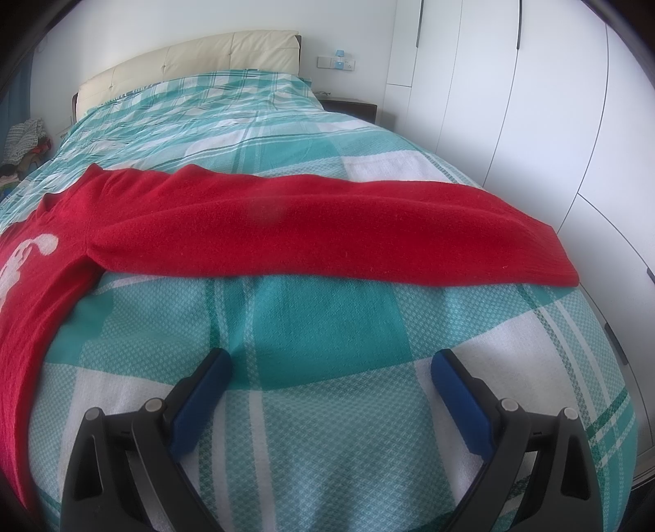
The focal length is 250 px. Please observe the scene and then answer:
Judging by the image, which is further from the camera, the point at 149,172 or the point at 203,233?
the point at 149,172

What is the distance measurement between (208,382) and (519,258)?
17.1 centimetres

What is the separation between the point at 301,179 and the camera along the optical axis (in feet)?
0.550

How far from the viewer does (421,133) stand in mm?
1182

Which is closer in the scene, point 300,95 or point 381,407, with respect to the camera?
point 381,407

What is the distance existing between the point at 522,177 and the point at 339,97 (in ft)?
4.518

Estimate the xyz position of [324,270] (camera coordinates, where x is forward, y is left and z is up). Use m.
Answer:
(0.124, 0.003, 0.005)

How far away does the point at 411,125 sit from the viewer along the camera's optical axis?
4.133 feet

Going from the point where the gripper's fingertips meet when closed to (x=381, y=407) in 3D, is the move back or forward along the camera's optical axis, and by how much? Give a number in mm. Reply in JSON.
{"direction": "back", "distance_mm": 41}

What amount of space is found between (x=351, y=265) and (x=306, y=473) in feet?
0.310

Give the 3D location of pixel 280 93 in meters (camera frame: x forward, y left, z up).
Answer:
(0.866, 0.219, 0.815)

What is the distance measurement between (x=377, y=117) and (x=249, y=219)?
192.3 cm

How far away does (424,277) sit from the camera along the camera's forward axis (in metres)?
0.122

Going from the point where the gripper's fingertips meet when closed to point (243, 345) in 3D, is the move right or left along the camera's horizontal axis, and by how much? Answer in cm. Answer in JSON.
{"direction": "left", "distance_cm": 4.1}

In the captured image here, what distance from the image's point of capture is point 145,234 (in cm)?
12.6

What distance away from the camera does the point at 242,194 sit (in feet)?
0.533

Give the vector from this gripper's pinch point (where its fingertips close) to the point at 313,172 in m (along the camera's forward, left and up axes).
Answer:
(0.057, 0.014, 0.122)

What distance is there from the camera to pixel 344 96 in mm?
1445

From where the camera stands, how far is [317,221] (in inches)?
4.78

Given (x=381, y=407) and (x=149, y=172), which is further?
(x=149, y=172)

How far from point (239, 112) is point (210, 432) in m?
0.661

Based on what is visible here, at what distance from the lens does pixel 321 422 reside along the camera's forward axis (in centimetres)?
8.5

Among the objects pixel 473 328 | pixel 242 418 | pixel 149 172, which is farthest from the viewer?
pixel 149 172

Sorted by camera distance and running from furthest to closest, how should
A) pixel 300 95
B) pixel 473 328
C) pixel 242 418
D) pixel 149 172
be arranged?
pixel 300 95 → pixel 149 172 → pixel 473 328 → pixel 242 418

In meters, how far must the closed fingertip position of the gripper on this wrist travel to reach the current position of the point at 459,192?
0.132

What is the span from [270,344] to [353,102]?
1.535 meters

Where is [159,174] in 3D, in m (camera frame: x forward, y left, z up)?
(0.197, 0.174, 0.107)
